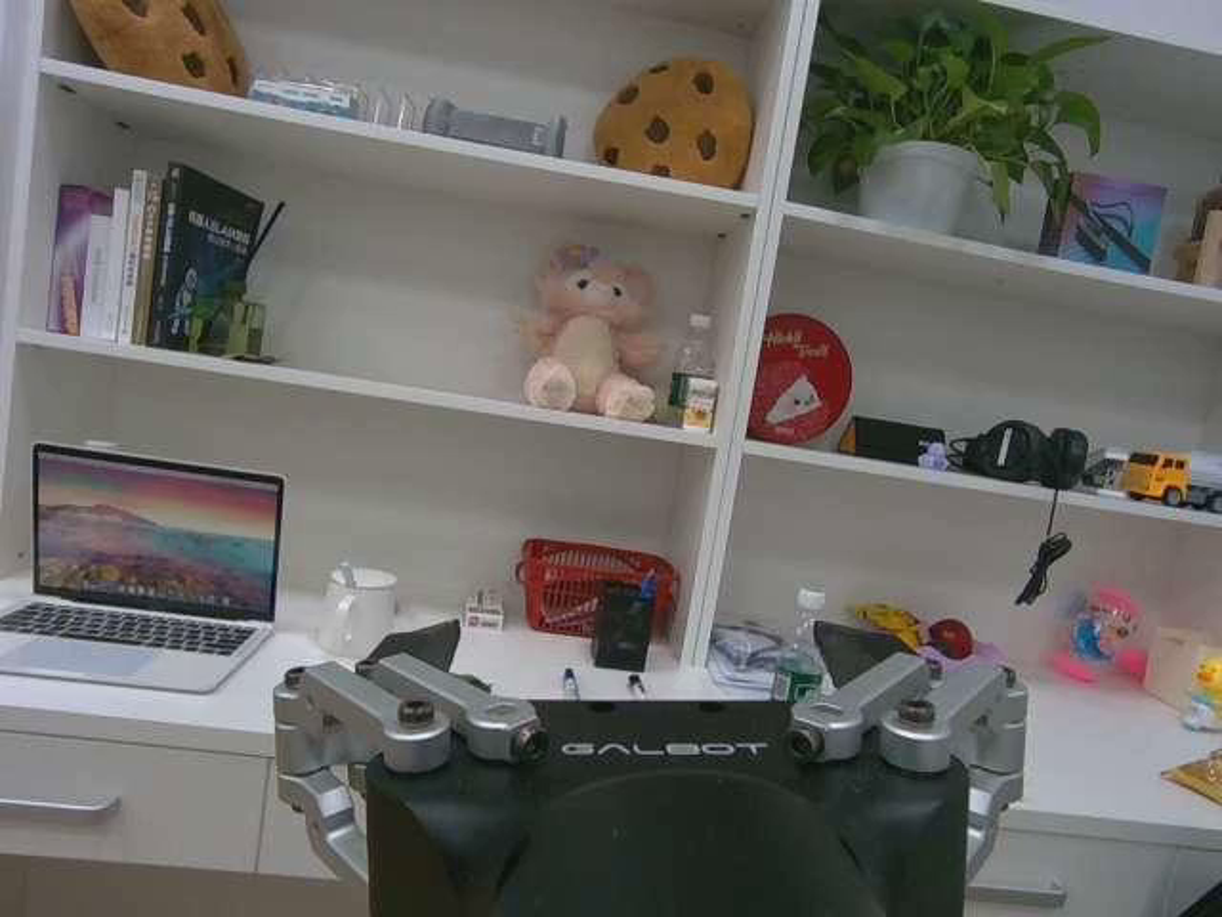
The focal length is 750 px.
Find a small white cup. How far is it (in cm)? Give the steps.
Position in the image: (358, 621)
Opposite edges: (325, 606), (392, 620)
Apparent span = √((392 − 325)² + (620 − 606)²) = 68 px
Physical span ≈ 8.5 cm
Distance = focal length × physical span / apparent span = 750 × 8.5 / 68 = 93.8 cm
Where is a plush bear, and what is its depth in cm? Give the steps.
Position in the image: (587, 339)
Opposite edges: (526, 324), (655, 338)
Apparent span = √((655 − 526)² + (338 − 324)²) = 130 px
Physical span ≈ 20.6 cm
Distance = focal length × physical span / apparent span = 750 × 20.6 / 130 = 118.8 cm
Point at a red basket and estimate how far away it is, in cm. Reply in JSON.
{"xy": [562, 574], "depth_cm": 113.7}
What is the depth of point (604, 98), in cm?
125.2
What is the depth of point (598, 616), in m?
1.063
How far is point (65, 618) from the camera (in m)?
0.888
